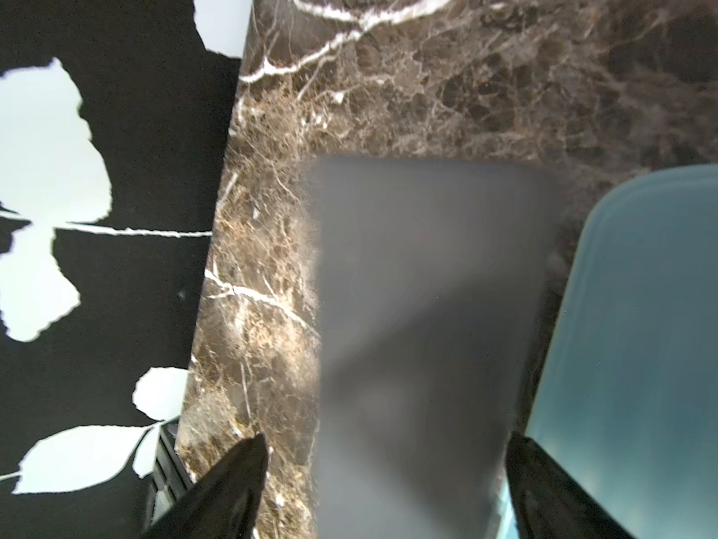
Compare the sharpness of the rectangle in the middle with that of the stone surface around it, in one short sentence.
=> The rectangle in the middle is blurry, while the stone surface around it is much sharper.
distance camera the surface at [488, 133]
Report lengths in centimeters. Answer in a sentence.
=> The surface at [488, 133] sits about 12.4cm away.
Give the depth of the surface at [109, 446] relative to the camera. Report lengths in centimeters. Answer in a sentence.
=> I'd estimate 32.8cm.
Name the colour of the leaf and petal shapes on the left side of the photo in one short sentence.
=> The leaf and petal shapes are white.
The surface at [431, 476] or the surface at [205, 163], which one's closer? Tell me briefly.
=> Going with the surface at [431, 476].
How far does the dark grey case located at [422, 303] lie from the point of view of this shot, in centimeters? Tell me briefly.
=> Roughly 14.4cm from the viewpoint.
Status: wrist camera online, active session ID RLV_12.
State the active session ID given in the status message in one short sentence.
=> The active session ID is RLV_12.
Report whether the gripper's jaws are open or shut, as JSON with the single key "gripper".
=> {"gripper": "open"}
